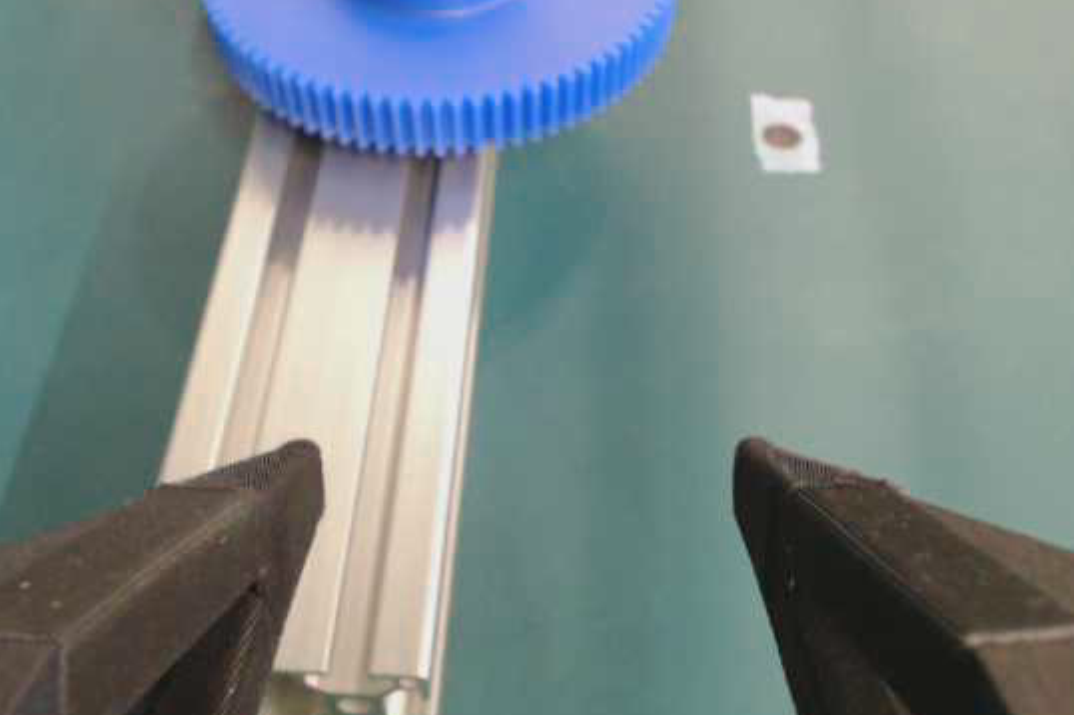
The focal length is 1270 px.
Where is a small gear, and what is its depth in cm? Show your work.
Position in the image: (412, 50)
Edges: (222, 50), (661, 50)
Size in the image = 661 - 222 = 439 px
Actual size ≈ 10.8 cm
Depth = focal length × actual size / size in the image = 1270 × 10.8 / 439 = 31.2 cm
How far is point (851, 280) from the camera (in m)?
0.333
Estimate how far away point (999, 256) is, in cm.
33.9
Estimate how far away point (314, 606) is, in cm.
24.7
